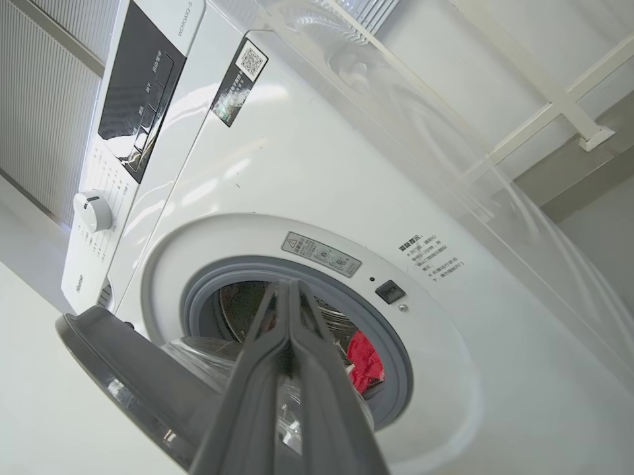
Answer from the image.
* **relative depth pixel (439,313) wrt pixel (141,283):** -3 inches
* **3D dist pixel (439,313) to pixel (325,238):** 5 inches
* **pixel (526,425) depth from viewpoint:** 13 inches
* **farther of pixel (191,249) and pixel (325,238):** pixel (191,249)
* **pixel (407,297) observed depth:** 13 inches
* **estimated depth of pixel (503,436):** 14 inches
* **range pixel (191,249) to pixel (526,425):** 16 inches
